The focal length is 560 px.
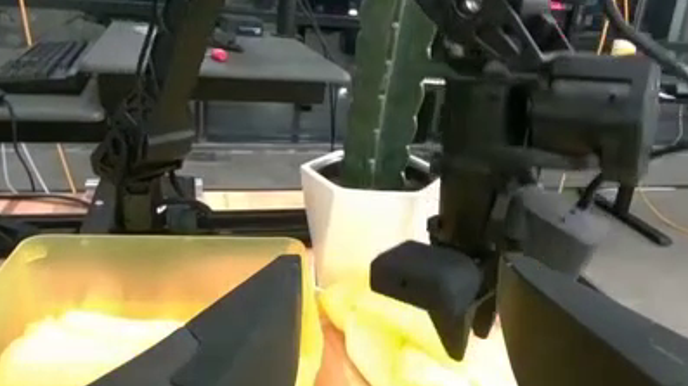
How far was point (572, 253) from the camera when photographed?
348 mm

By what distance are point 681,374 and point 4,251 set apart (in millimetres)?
651

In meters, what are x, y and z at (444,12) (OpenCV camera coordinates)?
(0.067, -0.120, 0.372)

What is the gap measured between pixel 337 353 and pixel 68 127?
656mm

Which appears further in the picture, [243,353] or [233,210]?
[233,210]

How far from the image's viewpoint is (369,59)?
1.656 ft

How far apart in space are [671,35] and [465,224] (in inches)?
181.57

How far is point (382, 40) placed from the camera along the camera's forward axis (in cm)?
48.9

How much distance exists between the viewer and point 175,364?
2.55 inches

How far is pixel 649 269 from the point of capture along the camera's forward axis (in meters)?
2.691

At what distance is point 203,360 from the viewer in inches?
2.59

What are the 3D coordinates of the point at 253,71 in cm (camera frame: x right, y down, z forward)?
(-16.0, -21.7, 100.6)

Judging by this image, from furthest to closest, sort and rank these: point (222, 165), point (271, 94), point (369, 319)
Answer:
1. point (222, 165)
2. point (271, 94)
3. point (369, 319)

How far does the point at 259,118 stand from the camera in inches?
142.32

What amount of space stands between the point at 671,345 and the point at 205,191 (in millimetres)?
772

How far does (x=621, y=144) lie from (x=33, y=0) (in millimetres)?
3558

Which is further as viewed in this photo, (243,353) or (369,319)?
(369,319)

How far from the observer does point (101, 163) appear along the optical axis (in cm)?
61.4

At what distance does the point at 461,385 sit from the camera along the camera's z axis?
0.406 meters

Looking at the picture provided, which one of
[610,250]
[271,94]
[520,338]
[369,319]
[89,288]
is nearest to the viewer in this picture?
[520,338]

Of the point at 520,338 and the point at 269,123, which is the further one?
the point at 269,123

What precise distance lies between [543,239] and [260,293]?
299 mm

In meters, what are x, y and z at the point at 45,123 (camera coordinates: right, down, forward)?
(-0.477, -0.111, 0.906)
